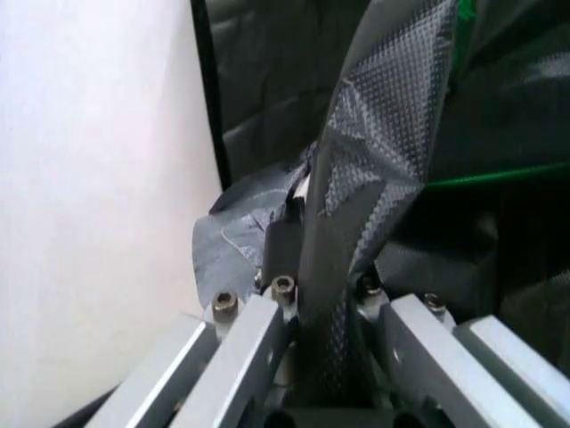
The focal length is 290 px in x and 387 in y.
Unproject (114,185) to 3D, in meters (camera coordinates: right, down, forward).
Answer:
(-0.220, -0.030, 0.375)

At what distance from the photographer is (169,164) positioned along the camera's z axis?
1.336ft

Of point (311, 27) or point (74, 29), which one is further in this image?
point (311, 27)

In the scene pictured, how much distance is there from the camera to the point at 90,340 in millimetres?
411

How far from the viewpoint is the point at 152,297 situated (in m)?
0.45

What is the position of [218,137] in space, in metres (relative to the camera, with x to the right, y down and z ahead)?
(-0.090, -0.081, 0.402)

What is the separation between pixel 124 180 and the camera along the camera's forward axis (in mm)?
381

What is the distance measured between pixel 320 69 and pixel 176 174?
25.5 centimetres

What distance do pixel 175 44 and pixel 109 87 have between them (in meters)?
0.09

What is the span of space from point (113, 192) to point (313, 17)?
342mm

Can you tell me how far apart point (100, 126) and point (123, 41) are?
0.265 feet

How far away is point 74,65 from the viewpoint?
321 mm

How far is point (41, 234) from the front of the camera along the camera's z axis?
345 mm

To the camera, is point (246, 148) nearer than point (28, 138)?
No

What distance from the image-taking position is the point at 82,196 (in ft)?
1.18

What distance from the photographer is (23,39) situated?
0.29 meters

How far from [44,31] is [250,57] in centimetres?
22.7

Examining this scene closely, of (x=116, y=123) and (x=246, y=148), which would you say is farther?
(x=246, y=148)

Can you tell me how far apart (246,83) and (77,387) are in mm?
410

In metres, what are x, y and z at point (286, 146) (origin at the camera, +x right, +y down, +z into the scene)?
(0.005, -0.087, 0.487)

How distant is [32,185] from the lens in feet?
1.08
